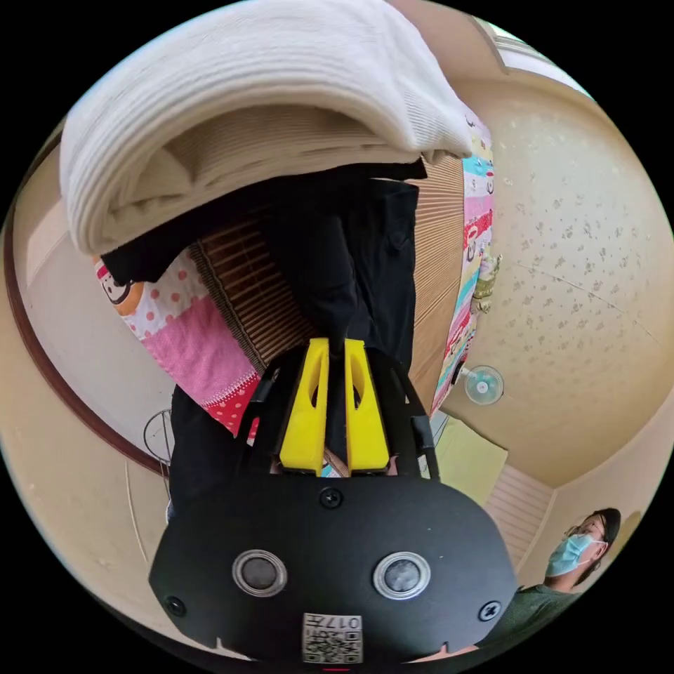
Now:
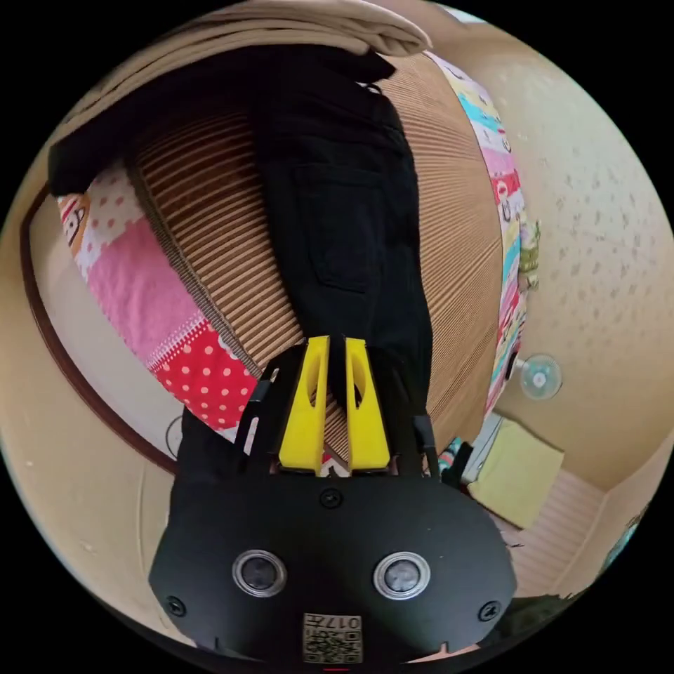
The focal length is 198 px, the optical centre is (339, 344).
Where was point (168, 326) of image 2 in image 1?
[230, 378]
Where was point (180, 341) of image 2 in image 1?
[238, 387]
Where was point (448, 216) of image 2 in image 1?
[418, 277]
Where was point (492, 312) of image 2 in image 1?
[442, 334]
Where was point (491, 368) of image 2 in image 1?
[437, 376]
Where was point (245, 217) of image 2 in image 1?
[289, 302]
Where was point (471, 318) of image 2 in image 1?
[423, 345]
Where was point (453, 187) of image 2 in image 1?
[428, 250]
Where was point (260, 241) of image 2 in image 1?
[297, 319]
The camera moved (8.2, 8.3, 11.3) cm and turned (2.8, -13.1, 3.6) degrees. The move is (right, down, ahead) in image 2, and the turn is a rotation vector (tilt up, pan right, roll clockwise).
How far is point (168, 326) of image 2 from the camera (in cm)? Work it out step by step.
In image 1: (230, 378)
Lens distortion: too large to triangulate
Depth: about 14.9 cm
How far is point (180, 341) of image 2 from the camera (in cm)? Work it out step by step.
In image 1: (238, 387)
Lens distortion: too large to triangulate
Depth: about 16.0 cm
